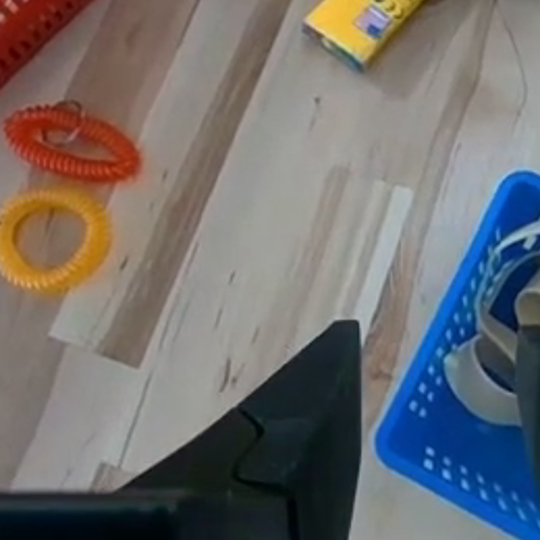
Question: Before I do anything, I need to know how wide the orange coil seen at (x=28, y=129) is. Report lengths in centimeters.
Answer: 3.1 cm

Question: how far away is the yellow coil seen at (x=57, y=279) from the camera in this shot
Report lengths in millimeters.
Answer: 295 mm

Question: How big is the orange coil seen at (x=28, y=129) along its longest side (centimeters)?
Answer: 6.4 cm

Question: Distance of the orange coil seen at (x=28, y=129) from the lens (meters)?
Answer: 0.311 m

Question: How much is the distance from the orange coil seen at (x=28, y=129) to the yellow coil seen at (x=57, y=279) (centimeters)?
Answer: 7.3 cm

